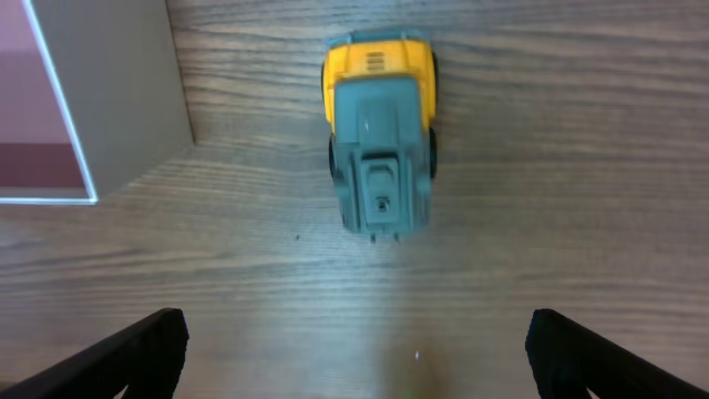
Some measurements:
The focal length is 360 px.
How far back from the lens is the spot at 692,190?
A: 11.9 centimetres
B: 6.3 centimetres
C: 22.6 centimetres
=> C
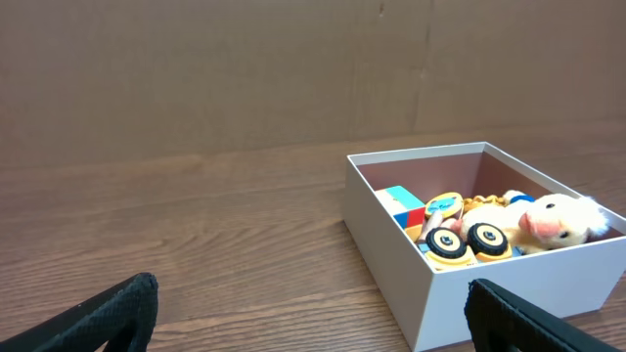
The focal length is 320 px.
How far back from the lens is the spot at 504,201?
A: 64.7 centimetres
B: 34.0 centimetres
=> B
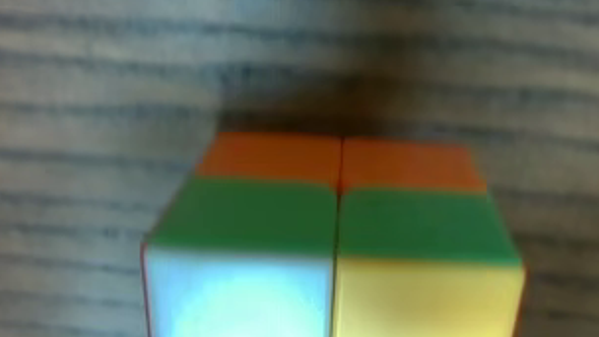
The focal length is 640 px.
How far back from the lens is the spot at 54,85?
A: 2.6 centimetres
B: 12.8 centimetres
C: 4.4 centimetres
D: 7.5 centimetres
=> B
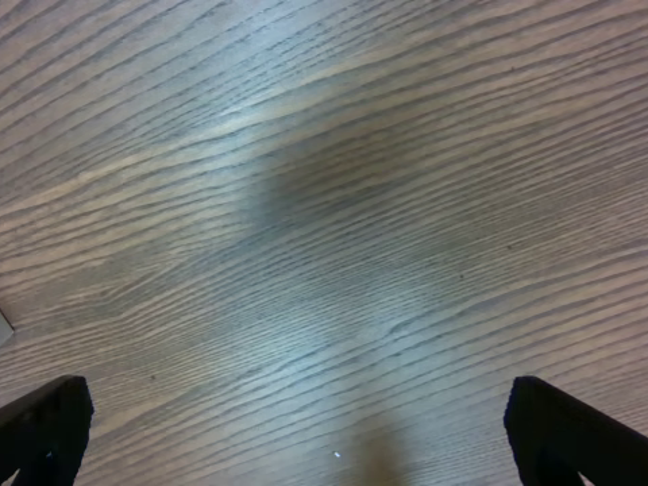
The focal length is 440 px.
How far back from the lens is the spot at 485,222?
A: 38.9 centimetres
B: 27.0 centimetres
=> B
